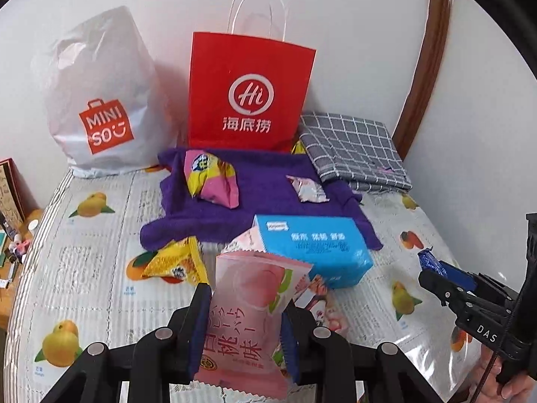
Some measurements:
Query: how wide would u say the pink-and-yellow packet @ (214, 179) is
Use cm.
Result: 9.7 cm
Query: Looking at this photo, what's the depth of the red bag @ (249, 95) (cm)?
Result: 36.4 cm
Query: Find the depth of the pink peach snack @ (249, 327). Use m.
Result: 0.098 m
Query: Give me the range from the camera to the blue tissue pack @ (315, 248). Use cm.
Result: 26.2 cm
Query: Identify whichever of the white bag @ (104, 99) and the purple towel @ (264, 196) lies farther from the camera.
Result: the purple towel
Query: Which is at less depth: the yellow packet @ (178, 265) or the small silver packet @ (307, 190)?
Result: the yellow packet
